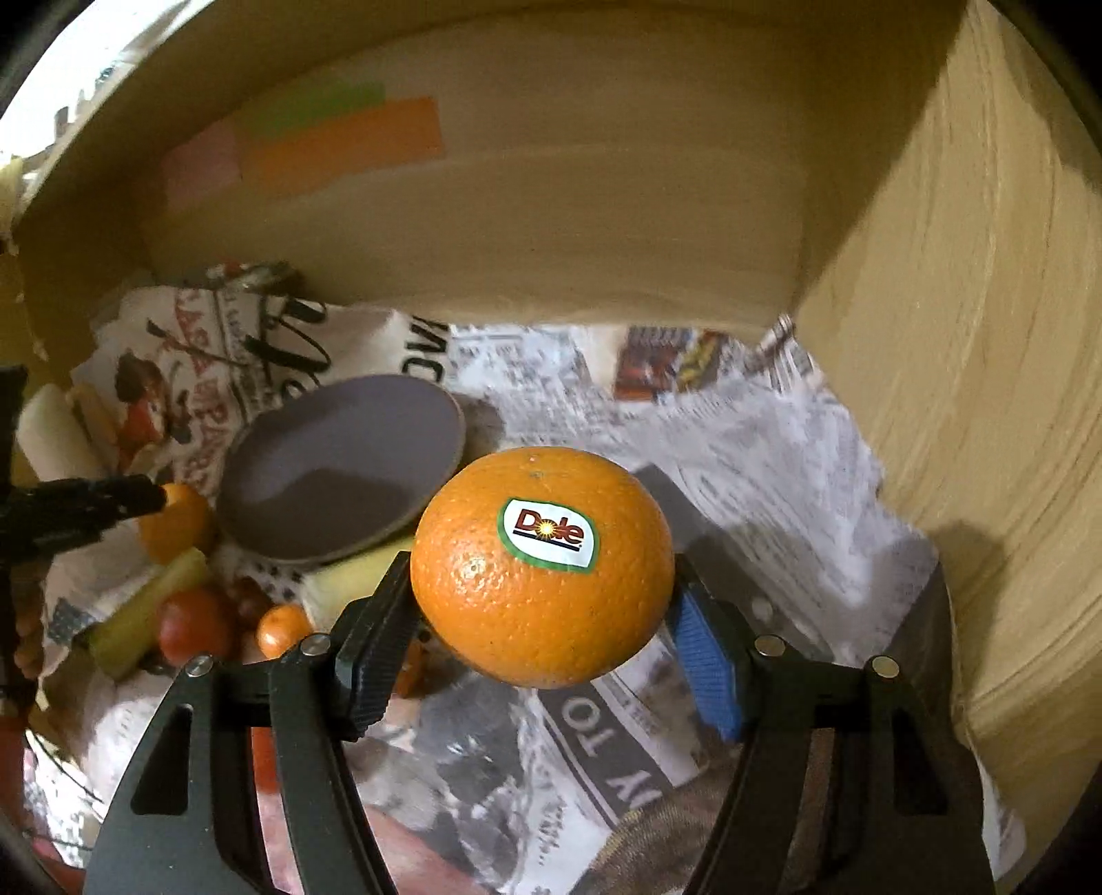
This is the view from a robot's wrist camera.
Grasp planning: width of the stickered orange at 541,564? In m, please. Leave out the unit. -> 0.060
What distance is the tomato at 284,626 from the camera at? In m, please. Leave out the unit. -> 0.161
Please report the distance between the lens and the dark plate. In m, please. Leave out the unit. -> 0.281
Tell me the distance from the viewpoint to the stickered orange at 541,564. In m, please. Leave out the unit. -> 0.080
